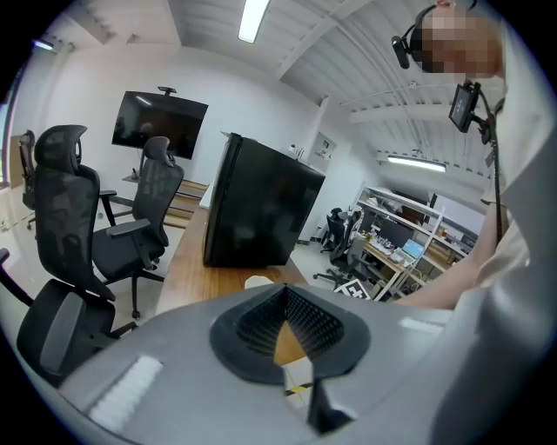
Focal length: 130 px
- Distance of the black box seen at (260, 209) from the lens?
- Approximately 0.45 metres
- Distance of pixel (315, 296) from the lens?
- Approximately 0.08 metres
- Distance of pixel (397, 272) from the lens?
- Approximately 1.34 metres
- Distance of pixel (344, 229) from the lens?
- Approximately 2.27 metres
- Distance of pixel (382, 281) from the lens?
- Approximately 1.86 metres
